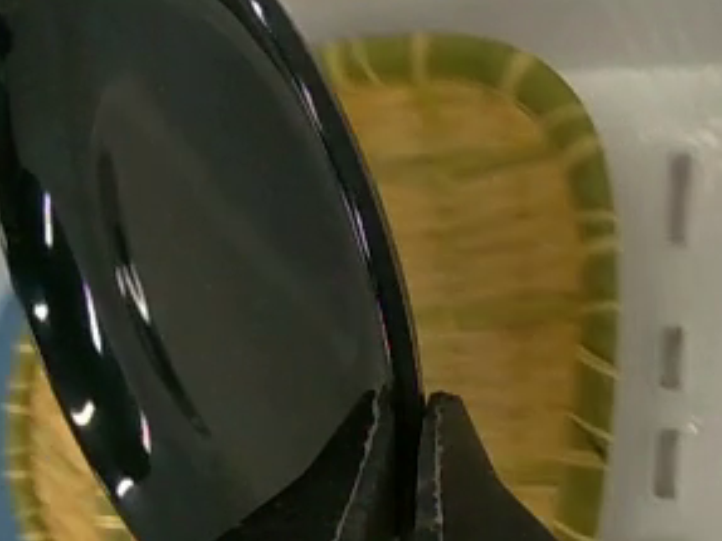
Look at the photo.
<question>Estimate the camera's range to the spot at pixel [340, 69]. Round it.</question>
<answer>Somewhere near 29 centimetres.</answer>
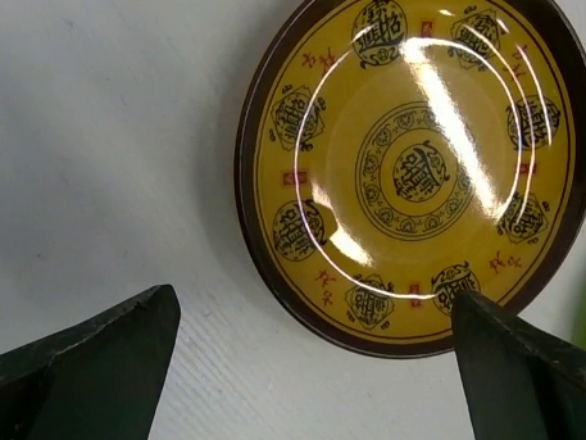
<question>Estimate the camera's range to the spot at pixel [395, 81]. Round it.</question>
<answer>Somewhere near 19 centimetres.</answer>
